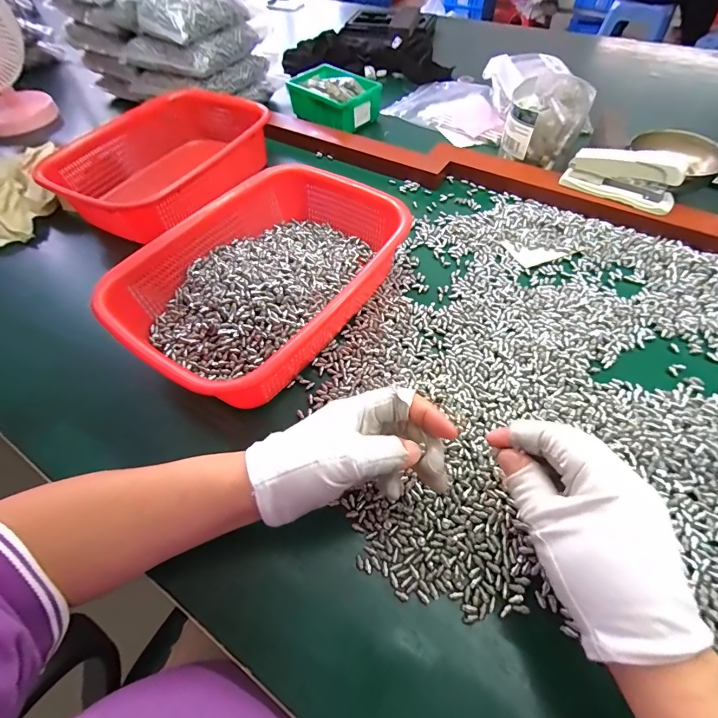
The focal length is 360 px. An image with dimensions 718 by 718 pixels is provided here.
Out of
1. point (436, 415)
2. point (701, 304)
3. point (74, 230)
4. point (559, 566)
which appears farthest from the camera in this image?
point (74, 230)

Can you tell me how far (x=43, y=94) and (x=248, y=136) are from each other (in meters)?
0.524

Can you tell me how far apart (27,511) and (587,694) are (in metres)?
0.379

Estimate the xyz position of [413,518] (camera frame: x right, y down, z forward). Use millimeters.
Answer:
(42, 120, 275)

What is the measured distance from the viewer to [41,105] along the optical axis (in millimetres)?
690

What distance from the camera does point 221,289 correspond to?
363 mm

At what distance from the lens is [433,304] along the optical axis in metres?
0.397

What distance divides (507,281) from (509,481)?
26.3 cm

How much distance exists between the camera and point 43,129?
68.7 centimetres

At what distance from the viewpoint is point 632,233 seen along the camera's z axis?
16.90 inches

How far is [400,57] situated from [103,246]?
666mm

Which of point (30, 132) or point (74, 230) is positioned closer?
point (74, 230)

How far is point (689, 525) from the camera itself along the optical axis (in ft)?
0.872

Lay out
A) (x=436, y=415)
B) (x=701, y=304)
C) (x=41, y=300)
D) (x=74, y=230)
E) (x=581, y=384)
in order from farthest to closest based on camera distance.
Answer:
(x=41, y=300)
(x=74, y=230)
(x=701, y=304)
(x=581, y=384)
(x=436, y=415)

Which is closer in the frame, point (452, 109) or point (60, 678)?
point (60, 678)

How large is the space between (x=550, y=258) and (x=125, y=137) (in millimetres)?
620

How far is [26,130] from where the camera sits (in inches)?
27.17

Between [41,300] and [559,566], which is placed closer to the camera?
[559,566]

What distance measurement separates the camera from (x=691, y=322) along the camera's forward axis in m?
0.365

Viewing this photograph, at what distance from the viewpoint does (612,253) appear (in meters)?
0.423

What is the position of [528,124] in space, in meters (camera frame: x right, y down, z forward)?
(0.223, -0.308, 0.478)

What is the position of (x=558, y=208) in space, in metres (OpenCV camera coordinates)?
(0.260, -0.196, 0.475)

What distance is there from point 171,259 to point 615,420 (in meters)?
0.448
